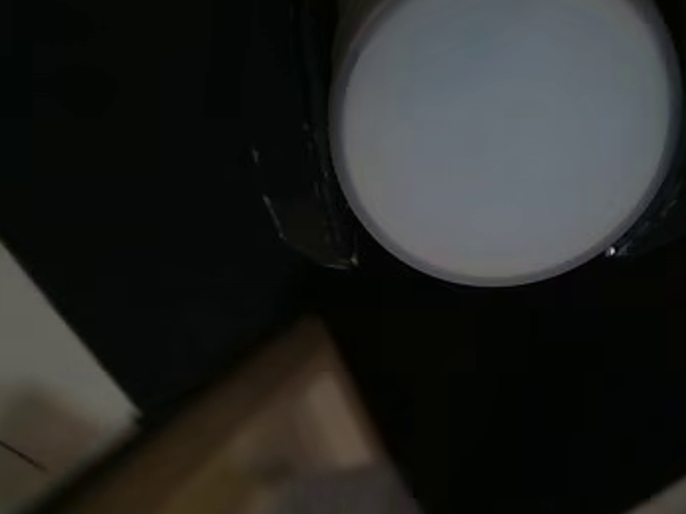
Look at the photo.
Input: In three-dimensional space, how far apart are the spot at pixel (24, 307) and the white-lidded jar near (503, 111) (metres)? Just the number.
Output: 0.778
Input: what is the distance from camera to the spot at pixel (129, 358) minus the distance to the spot at pixel (360, 34)
Measure in metres. Just the number.
Output: 0.684
Input: How far back from the lens is the spot at pixel (24, 307) (metres)? Just the number.
Output: 0.779
Input: Report the depth value at the spot at pixel (406, 0). Measure in metres. Just the number.
Output: 0.070
Input: is the white-lidded jar near (503, 111) further away than 0.15 metres from cam
Return a boolean.
Output: false
Input: Report the depth value at the spot at pixel (317, 178). Measure in metres. Just the number.
Output: 0.088
Input: Does the spot at pixel (429, 188) sit beyond the 0.04 metres mark from the camera? Return a boolean.
Output: true
Input: Does the spot at pixel (285, 127) lie beyond 0.04 metres of the camera? Return a boolean.
Output: true
